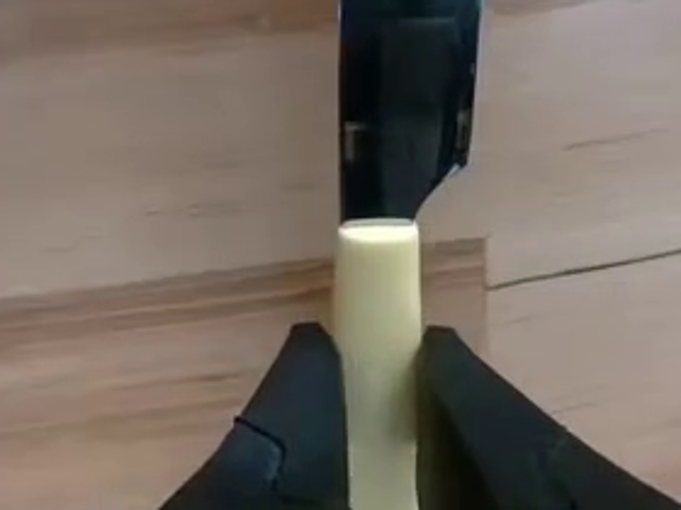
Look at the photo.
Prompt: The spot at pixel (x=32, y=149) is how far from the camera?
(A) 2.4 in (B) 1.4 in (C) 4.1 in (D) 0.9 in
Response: C

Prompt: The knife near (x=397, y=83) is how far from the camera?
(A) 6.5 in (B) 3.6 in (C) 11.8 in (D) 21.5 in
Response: B

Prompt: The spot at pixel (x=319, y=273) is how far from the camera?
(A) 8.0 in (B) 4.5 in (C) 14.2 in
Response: B

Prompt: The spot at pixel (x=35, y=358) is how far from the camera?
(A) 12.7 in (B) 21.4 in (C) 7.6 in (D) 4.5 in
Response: D

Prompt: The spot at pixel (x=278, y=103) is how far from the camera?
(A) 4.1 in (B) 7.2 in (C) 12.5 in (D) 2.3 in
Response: A

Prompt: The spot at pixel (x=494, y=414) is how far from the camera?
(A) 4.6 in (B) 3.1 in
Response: B

